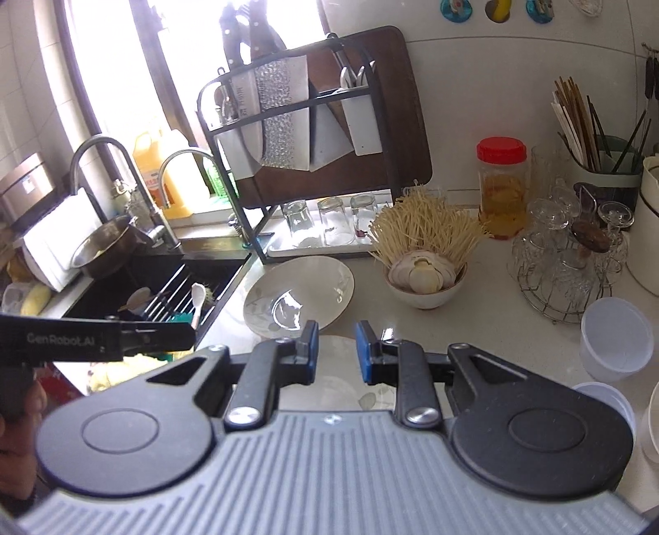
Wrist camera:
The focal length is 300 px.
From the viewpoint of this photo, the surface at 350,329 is 433 mm away.
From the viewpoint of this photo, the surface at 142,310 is 880 mm away.
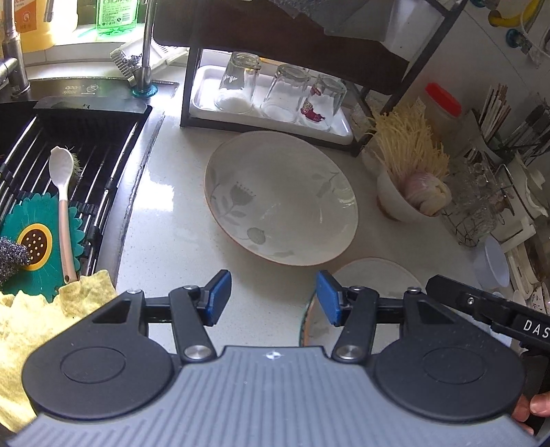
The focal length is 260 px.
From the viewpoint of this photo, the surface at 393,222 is 374 mm away.
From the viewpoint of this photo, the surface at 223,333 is 217 mm away.
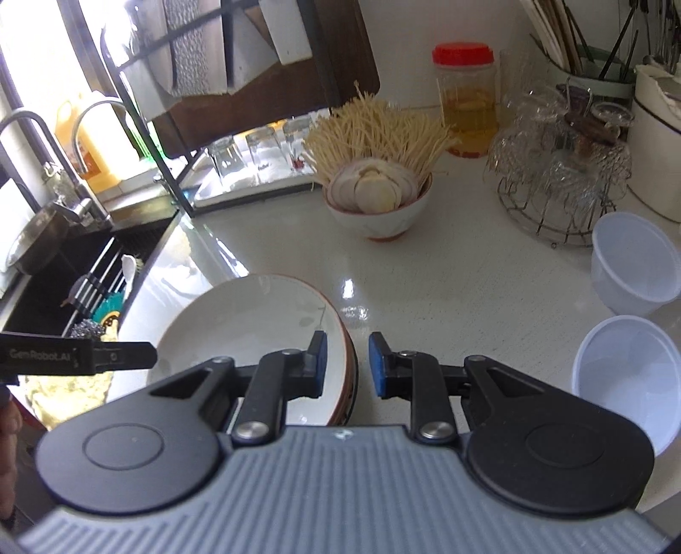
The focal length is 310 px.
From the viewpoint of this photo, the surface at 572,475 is 34 mm away.
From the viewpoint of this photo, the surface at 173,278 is 401 mm away.
